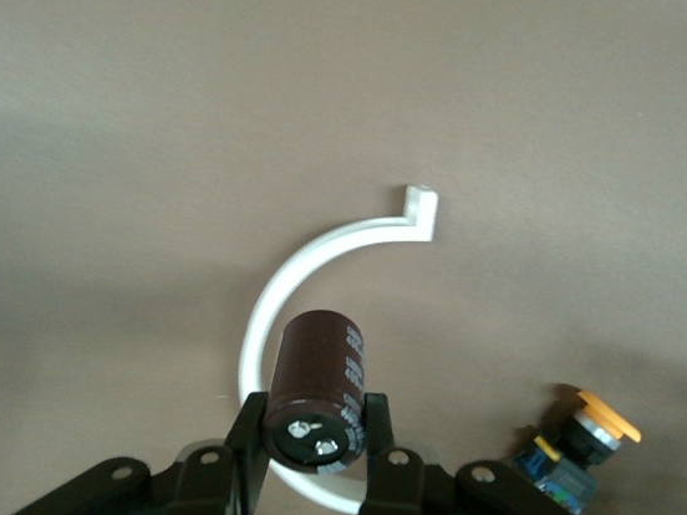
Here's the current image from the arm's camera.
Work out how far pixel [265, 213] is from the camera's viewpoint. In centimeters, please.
25.5 cm.
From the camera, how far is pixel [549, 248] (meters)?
0.280 m.
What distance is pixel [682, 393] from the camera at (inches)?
12.1 in.
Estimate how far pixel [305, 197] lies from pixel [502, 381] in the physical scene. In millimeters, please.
160 mm.
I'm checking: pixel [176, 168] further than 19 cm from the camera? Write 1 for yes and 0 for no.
1
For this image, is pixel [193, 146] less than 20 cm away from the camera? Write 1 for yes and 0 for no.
0
